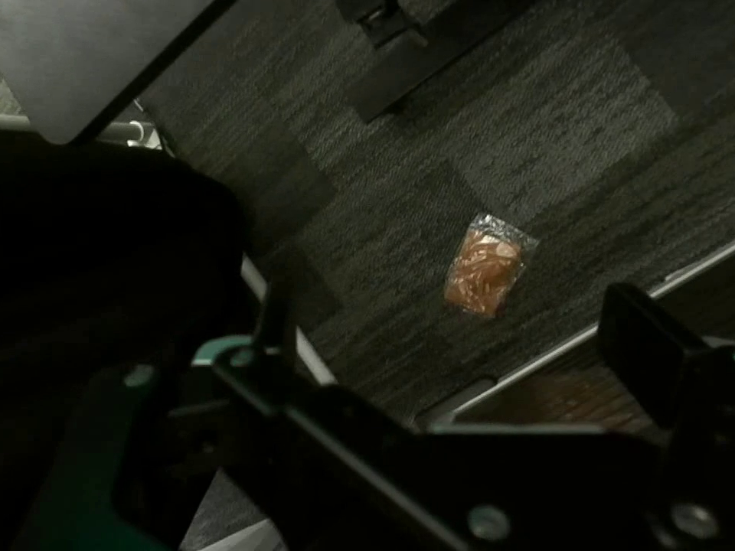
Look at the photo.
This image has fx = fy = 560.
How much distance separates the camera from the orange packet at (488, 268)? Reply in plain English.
Looking through the camera, the orange packet at (488, 268) is about 43.0 inches away.
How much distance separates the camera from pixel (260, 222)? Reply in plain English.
Looking through the camera, pixel (260, 222) is about 48.8 inches away.
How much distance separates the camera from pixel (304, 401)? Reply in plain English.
Looking through the camera, pixel (304, 401) is about 3.6 inches away.
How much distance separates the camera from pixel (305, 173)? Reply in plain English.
Looking through the camera, pixel (305, 173) is about 46.5 inches away.
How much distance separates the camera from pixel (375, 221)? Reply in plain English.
Looking through the camera, pixel (375, 221) is about 45.5 inches away.
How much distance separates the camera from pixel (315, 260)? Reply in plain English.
Looking through the camera, pixel (315, 260) is about 47.9 inches away.
